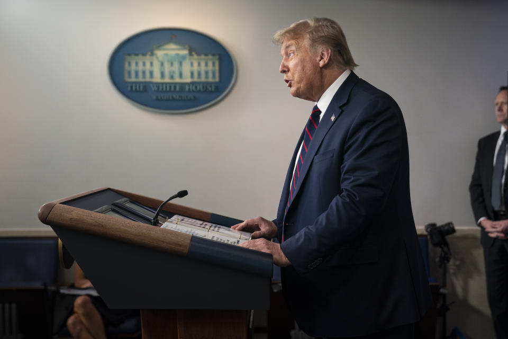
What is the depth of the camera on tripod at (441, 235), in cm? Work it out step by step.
Edge pixels: (425, 229), (455, 229)
True span ≈ 23.6 cm
Span in pixels = 455 − 425 = 30 px
Focal length ≈ 390 px
Distance from the camera = focal length × true span ÷ span in pixels = 390 × 23.6 ÷ 30 = 306.8 cm
